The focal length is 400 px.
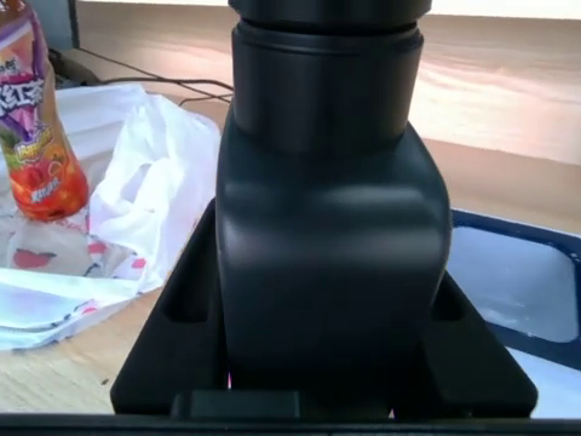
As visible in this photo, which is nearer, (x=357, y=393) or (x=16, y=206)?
(x=357, y=393)

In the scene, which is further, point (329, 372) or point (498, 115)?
point (498, 115)

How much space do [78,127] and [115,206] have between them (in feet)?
0.44

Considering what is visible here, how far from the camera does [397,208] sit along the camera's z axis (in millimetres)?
62

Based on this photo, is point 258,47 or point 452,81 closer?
point 258,47

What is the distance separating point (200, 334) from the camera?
0.254ft

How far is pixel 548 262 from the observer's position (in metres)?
0.22

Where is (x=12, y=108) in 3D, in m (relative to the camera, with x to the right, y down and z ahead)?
(-0.213, -0.084, 0.293)

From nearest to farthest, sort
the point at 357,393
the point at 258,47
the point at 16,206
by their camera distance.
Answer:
the point at 258,47 < the point at 357,393 < the point at 16,206

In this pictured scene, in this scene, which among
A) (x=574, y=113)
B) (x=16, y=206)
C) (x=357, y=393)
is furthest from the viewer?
(x=574, y=113)

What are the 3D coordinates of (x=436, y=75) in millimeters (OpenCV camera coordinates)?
(176, -173, 488)

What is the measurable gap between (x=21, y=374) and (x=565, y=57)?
1.820 ft

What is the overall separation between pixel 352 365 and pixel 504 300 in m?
0.15

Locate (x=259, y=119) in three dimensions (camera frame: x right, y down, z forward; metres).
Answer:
(-0.005, -0.017, 0.067)

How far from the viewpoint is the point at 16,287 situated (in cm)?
23.7

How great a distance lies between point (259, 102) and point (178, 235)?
215 mm

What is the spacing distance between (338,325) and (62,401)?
215 millimetres

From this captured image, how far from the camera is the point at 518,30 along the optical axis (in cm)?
43.6

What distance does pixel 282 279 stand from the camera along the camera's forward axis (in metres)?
0.06

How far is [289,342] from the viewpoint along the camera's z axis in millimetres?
74

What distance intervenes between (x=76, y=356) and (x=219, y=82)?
507 mm

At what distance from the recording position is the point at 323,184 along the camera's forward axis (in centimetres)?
6.3

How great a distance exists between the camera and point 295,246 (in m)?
0.06
